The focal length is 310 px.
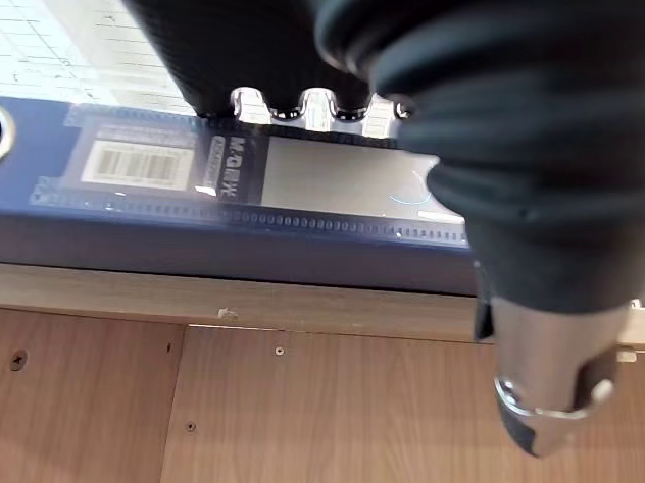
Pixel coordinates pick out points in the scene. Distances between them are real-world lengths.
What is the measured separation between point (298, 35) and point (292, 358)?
392 mm

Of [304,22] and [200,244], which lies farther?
[200,244]

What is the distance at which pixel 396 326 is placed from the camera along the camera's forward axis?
147mm

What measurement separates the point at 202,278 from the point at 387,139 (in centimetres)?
10.5

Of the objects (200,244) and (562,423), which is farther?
(200,244)

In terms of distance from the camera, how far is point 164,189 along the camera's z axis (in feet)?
0.38

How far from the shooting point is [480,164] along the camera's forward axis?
5.0 cm

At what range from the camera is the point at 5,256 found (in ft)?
0.43

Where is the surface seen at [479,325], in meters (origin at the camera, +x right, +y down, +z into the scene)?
(0.050, 0.027, 0.096)

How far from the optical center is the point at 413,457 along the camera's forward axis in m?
0.38

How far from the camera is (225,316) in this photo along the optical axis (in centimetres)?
14.8

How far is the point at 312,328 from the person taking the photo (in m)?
0.15

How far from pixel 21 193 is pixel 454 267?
0.532 feet

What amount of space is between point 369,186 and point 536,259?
0.08 meters

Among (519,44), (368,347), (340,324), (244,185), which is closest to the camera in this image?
(519,44)

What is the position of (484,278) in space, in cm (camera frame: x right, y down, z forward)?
(3.6, 0.8, 6.8)

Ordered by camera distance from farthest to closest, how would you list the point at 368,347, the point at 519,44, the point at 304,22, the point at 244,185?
1. the point at 368,347
2. the point at 244,185
3. the point at 304,22
4. the point at 519,44

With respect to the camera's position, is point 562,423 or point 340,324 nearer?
point 562,423

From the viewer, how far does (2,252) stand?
0.424 feet

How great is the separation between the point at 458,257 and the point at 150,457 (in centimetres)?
38.1

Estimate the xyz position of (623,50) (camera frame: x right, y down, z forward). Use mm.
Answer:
(40, -26, 40)

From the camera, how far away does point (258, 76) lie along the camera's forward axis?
3.41 inches

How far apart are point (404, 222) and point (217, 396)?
1.218 ft
